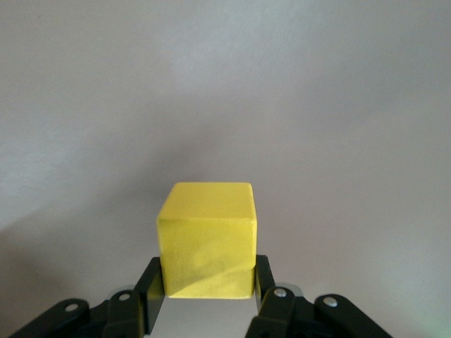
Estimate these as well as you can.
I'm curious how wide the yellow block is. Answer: approx. 4.7 cm
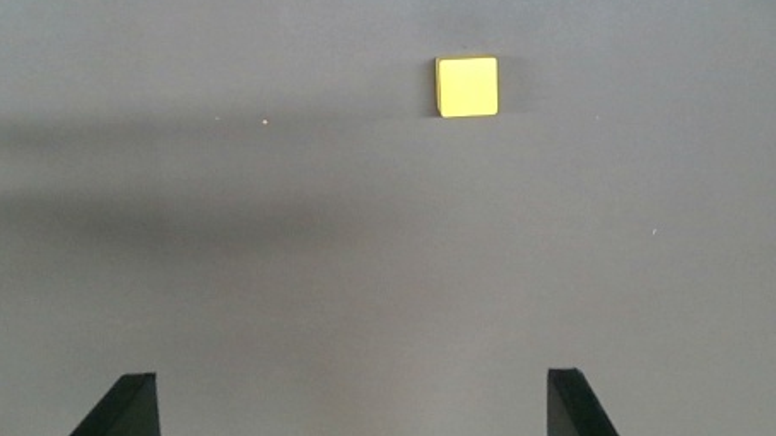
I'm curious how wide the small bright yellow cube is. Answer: approx. 5.3 cm
